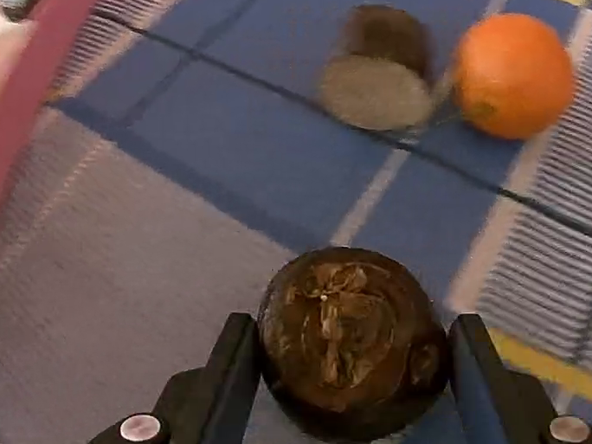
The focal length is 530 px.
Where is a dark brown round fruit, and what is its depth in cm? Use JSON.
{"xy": [352, 345], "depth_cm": 10.4}
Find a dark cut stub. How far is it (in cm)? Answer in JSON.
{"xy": [389, 32], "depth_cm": 16.2}
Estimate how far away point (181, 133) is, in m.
0.18
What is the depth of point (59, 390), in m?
0.13
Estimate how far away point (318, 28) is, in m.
0.21
